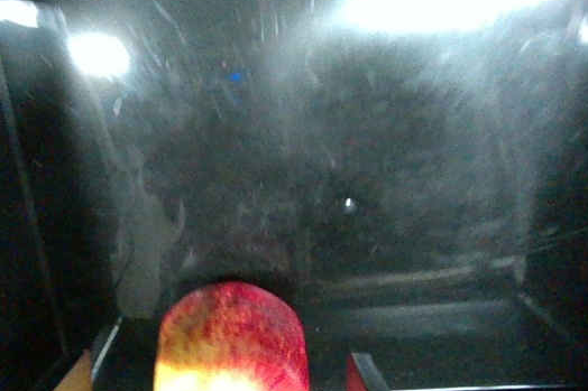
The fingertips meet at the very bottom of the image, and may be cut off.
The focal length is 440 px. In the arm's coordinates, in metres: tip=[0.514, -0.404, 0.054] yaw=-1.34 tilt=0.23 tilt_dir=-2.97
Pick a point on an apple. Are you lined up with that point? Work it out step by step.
Apple: at (231, 387)
Where the gripper would land: (218, 376)
Gap right in the image ≈ 0.005 m
Gap up in the image ≈ 0.003 m
Image right, in the arm's axes = (cos(yaw), sin(yaw)) = (cos(-1.34), sin(-1.34)) = (0.229, -0.973)
Image up, in the arm's axes = (-sin(yaw), cos(yaw)) = (0.973, 0.229)
Move = gap right × image right + gap up × image up = 0.005 × (0.229, -0.973) + 0.003 × (0.973, 0.229) = (0.004, -0.004) m
Goal = tip + move = (0.514, -0.404) + (0.004, -0.004) = (0.518, -0.408) m
Distance to move = √(0.004² + (-0.004)²) = 0.006 m
Lined up (within 0.02 m)? 0.006 < 0.02, so yes
